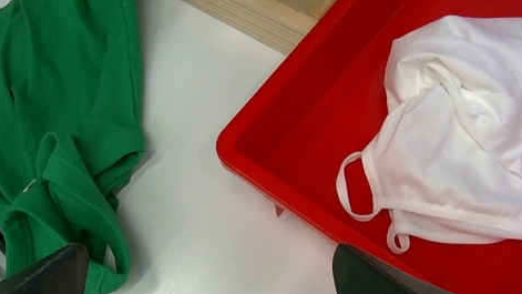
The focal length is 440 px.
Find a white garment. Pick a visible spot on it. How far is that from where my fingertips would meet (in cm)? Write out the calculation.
Where the fingertips would meet: pixel (208, 255), depth: about 14.9 cm
White garment: pixel (464, 160), depth: about 33.2 cm
Ahead = object depth - fingertip depth = 33.2 - 14.9 = 18.3 cm
Right of the fingertips: about 19.5 cm
Down from the fingertips: about -4.9 cm
Straight-line distance = sqrt(ahead^2 + right^2 + down^2) = sqrt(18.3^2 + 19.5^2 + (-4.9)^2) = 27.2 cm
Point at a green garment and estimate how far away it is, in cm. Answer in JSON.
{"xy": [84, 27], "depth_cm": 49.0}
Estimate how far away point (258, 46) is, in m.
0.453
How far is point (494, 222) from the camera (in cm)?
32.4
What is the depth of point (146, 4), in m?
0.506
